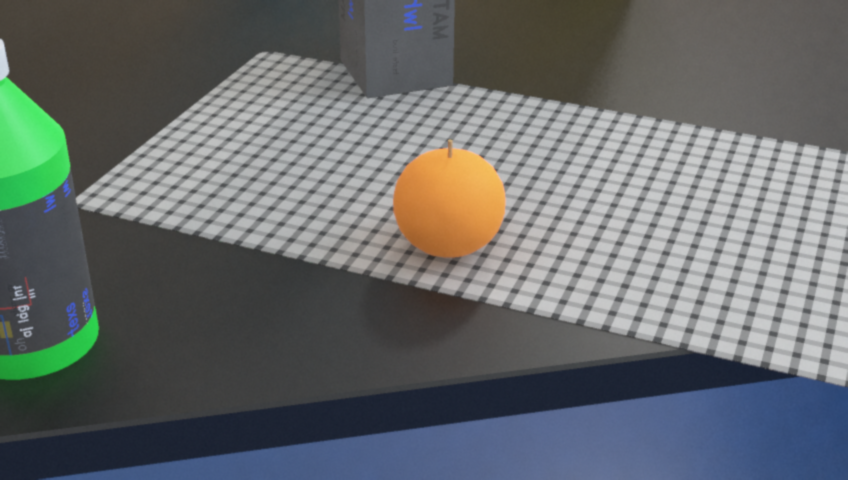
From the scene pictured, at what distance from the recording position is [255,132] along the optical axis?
81.6 centimetres

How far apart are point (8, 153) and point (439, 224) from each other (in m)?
0.226

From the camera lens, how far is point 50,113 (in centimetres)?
84.0

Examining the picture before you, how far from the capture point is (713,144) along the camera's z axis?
31.60 inches

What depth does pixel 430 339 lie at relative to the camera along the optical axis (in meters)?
0.624

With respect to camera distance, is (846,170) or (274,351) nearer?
(274,351)

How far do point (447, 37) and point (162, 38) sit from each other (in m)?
0.241

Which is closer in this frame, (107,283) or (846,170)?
(107,283)

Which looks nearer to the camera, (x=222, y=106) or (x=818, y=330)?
(x=818, y=330)

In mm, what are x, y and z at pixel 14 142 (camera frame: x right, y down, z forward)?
(-183, -44, 543)

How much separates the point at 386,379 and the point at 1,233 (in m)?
0.193

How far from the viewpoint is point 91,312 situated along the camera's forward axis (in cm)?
61.4

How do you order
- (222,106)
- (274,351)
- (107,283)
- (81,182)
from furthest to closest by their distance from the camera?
(222,106) → (81,182) → (107,283) → (274,351)

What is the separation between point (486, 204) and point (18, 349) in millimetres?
251

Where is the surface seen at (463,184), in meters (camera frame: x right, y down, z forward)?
(0.021, -0.030, 0.653)

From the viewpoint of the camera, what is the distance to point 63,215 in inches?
22.53

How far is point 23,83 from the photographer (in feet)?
2.889

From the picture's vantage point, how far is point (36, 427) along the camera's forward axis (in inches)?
22.31

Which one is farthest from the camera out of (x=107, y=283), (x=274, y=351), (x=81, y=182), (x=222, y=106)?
(x=222, y=106)

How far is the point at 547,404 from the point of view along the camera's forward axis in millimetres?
617

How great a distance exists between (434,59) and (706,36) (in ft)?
0.779

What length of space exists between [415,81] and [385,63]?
2.8cm

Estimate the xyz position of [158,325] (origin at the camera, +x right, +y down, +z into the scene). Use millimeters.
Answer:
(-139, 45, 634)
